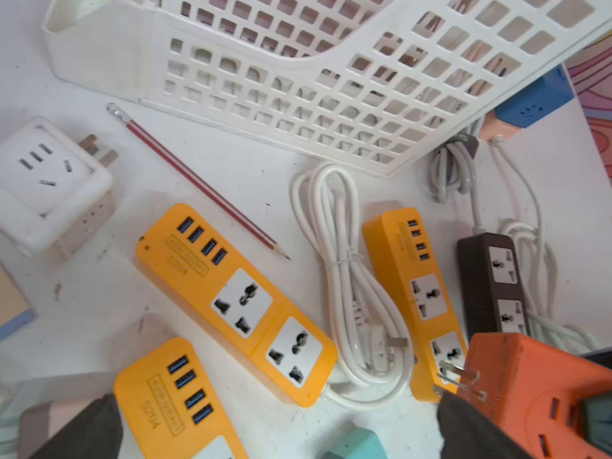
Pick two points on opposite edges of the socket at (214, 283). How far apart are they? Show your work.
Actual size ≈ 15.8 cm
Opposite edges: (153, 225), (323, 388)
Size in the image = √((323 − 153)² + (388 − 225)²) = 236 px
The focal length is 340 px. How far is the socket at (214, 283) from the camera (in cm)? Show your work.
Distance = focal length × actual size ÷ size in the image = 340 × 15.8 ÷ 236 = 22.8 cm
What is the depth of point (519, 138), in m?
0.495
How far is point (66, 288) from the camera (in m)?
0.222
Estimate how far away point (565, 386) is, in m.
0.139
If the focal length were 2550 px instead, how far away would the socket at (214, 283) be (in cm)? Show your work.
Distance = focal length × actual size ÷ size in the image = 2550 × 15.8 ÷ 236 = 170.7 cm
